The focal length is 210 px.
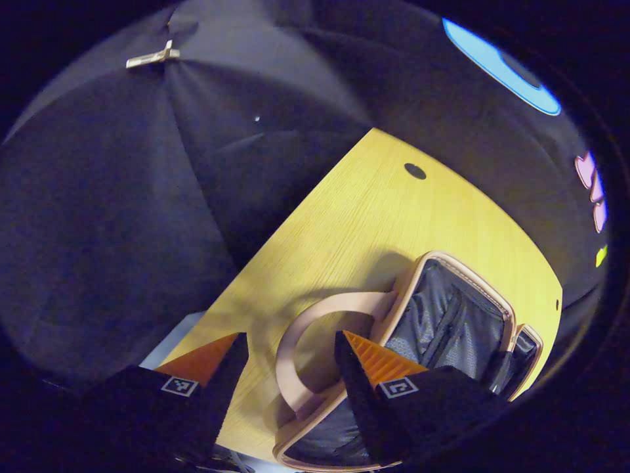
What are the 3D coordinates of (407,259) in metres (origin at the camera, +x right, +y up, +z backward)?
(0.130, -0.035, -0.271)

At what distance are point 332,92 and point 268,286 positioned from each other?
18.54 inches

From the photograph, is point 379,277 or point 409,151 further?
point 409,151

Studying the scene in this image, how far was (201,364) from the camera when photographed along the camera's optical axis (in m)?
0.077

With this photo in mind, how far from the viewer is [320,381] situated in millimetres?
159

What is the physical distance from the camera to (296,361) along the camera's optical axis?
16.8 centimetres

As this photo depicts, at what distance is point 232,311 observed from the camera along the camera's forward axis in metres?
0.188

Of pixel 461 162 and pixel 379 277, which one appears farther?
pixel 461 162

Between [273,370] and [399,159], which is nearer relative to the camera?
[273,370]

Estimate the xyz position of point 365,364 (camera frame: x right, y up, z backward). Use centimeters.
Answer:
(2.8, -7.5, -8.9)

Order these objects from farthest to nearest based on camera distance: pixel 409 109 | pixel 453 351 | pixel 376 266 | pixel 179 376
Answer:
1. pixel 409 109
2. pixel 376 266
3. pixel 453 351
4. pixel 179 376

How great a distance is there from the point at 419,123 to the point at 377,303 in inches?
17.91

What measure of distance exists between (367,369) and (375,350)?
2.4 centimetres

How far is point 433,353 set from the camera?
16.5cm

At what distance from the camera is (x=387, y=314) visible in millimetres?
179

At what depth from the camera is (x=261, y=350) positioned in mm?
171

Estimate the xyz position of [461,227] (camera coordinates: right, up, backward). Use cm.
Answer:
(29.3, 2.1, -34.4)

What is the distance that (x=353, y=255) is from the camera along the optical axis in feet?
0.843

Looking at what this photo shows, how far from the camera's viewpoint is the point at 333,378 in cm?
16.2

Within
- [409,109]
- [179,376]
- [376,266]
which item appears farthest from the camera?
[409,109]

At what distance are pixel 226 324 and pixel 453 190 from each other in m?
0.530

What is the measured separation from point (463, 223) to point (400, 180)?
16.8 cm

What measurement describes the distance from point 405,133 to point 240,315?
1.800 feet
